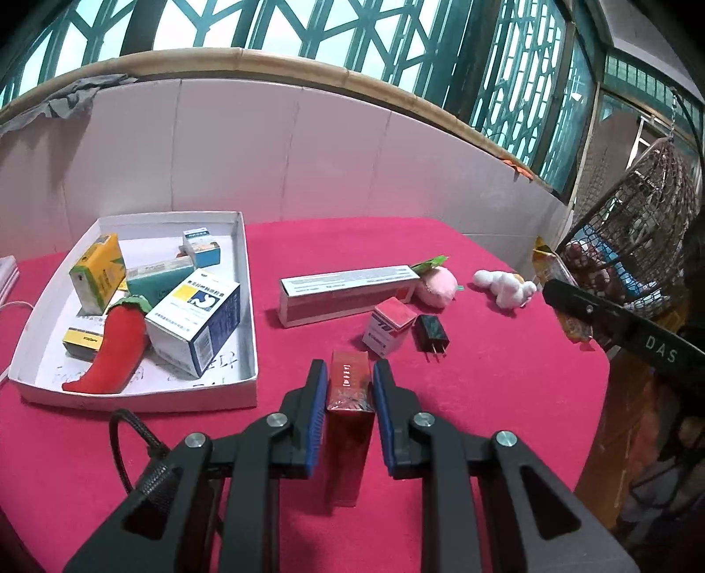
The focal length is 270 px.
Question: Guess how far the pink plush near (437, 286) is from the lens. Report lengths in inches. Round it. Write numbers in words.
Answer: Fourteen inches

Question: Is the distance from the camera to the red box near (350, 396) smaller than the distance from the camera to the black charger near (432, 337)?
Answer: Yes

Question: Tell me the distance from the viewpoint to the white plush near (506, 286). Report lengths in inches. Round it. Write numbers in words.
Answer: Fifteen inches

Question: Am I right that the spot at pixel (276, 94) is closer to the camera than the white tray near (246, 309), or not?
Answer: No

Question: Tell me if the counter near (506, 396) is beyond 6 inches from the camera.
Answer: Yes

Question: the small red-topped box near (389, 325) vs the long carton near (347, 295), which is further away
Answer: The long carton

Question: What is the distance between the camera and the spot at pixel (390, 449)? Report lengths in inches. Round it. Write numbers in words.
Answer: Three inches

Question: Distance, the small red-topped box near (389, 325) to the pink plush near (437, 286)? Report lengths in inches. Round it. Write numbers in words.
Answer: Five inches

